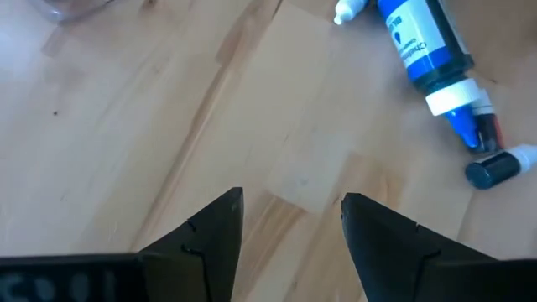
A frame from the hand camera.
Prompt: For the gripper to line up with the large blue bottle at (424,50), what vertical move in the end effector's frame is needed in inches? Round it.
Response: Up: 2 inches.

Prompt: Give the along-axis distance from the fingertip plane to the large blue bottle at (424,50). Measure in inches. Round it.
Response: 3 inches.

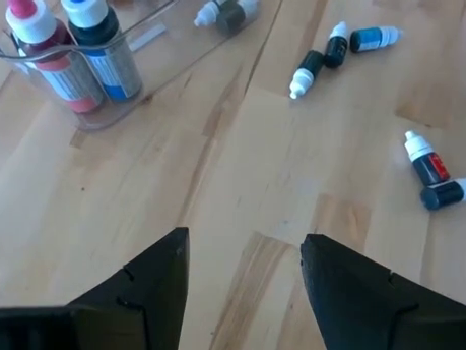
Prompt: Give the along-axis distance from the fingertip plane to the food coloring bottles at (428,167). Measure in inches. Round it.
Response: 6 inches.

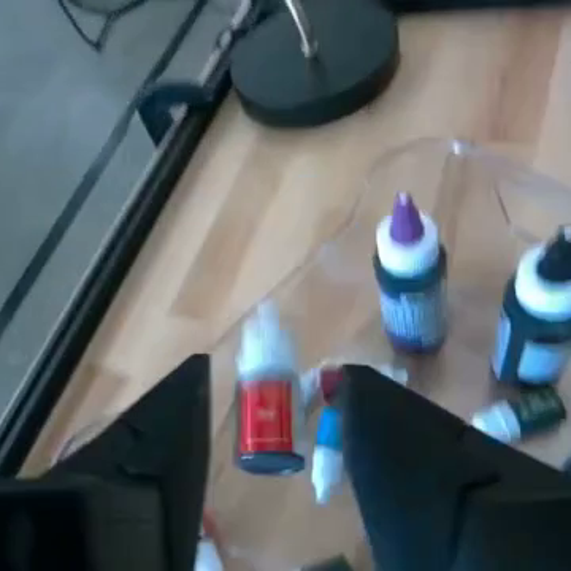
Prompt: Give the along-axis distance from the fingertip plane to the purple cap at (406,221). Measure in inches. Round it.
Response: 5 inches.

